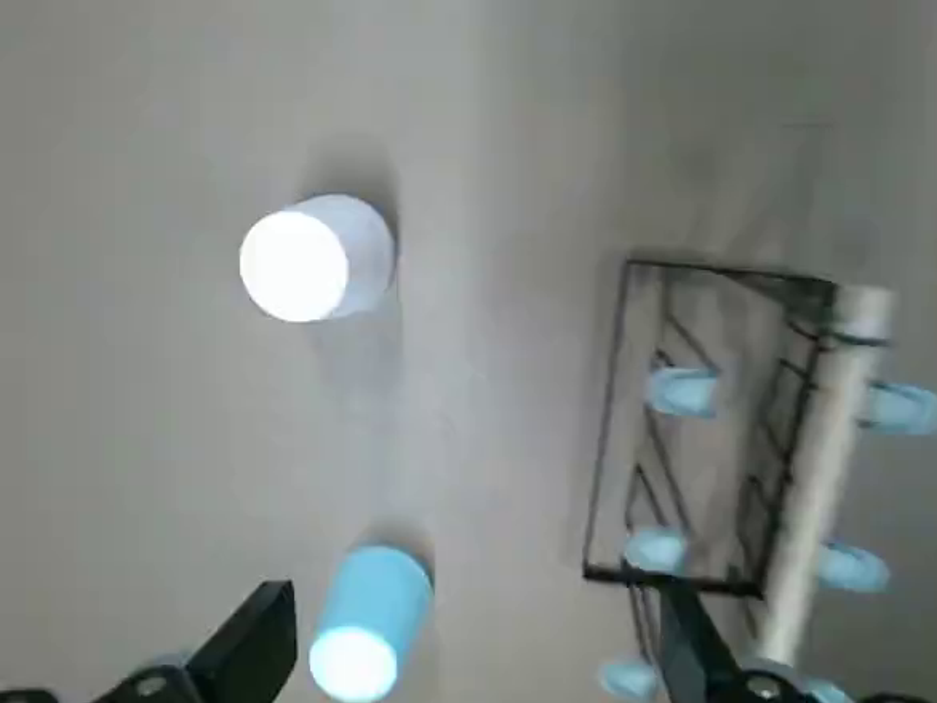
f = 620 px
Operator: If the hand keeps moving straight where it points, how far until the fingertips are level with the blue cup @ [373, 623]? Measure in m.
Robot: 0.216
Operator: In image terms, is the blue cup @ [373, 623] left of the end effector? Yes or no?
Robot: Yes
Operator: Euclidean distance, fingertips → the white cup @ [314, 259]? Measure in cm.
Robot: 22.8
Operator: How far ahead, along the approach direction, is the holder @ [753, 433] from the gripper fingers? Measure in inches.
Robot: 10.9
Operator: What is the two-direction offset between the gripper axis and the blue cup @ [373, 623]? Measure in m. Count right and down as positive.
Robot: -0.084, 0.123
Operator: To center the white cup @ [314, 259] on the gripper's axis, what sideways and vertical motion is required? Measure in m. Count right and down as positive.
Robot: -0.100, -0.098
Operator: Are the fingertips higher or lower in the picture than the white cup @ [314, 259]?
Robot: Lower
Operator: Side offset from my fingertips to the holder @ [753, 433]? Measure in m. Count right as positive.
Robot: 0.169
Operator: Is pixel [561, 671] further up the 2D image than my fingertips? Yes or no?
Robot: No
